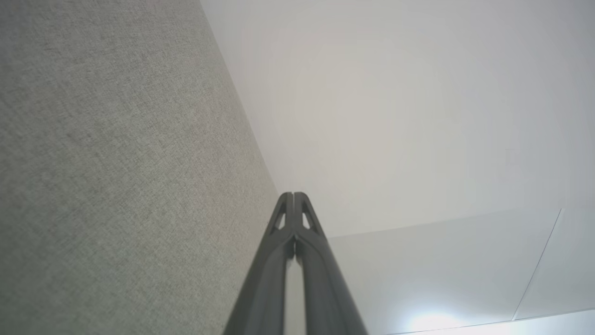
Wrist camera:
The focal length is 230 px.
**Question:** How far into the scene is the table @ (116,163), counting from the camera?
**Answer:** 15.2 cm

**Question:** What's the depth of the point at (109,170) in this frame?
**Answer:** 14.6 cm

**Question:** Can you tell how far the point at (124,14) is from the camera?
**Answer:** 18.2 cm

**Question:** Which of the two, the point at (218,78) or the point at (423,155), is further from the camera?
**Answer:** The point at (423,155)

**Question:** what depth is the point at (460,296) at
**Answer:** 89.9 cm

